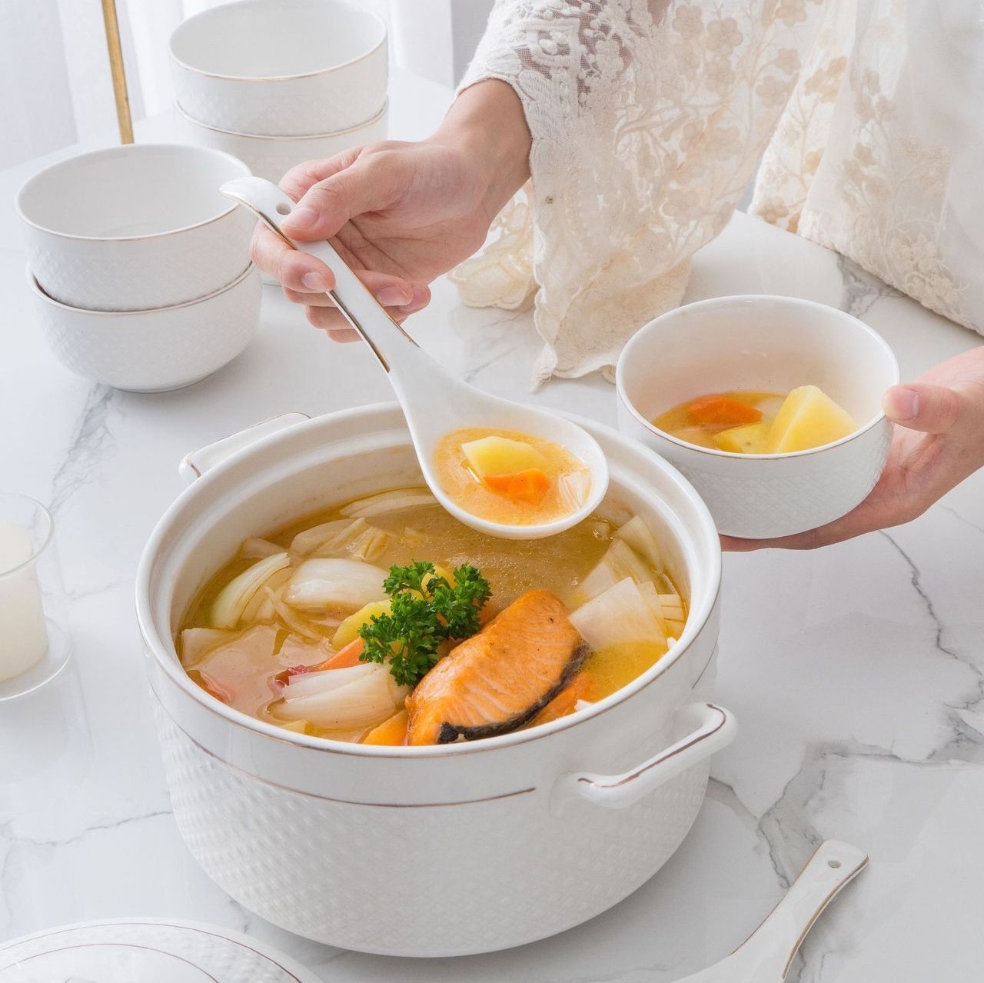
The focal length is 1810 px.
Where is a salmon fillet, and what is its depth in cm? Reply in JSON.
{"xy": [499, 673], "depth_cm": 68.1}
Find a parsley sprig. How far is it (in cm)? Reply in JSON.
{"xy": [423, 618], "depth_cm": 70.8}
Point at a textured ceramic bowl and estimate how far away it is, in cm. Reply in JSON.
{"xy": [427, 802], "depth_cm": 61.7}
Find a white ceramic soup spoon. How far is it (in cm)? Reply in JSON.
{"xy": [432, 381], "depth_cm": 79.5}
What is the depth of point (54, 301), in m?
0.926
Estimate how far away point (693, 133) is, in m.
0.991
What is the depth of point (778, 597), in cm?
83.7
